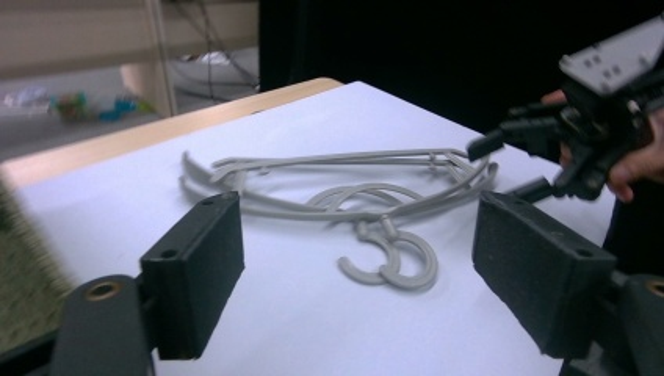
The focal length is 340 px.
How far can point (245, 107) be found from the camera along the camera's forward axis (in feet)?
1.988

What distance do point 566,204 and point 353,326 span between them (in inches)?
13.97

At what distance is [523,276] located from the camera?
8.1cm

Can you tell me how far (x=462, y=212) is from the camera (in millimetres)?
415

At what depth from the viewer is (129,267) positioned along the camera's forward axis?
0.298 m

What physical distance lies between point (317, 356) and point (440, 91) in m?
1.052

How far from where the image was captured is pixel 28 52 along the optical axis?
49.43 inches

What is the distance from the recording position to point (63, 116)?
1668mm

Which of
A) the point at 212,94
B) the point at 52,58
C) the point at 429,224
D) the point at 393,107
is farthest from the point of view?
the point at 212,94

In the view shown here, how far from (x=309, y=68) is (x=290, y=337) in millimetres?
1398

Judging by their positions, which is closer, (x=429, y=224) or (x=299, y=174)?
(x=429, y=224)

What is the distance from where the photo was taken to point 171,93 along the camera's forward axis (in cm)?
165.1

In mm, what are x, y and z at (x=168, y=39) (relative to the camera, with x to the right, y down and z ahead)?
(-733, -665, 1522)

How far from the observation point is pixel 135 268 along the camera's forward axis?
0.978ft

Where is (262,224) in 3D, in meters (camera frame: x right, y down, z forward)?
(-0.072, 0.040, 0.359)

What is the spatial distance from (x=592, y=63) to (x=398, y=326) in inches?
10.88

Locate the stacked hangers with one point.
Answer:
[353, 206]

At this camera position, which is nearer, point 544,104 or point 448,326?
point 448,326
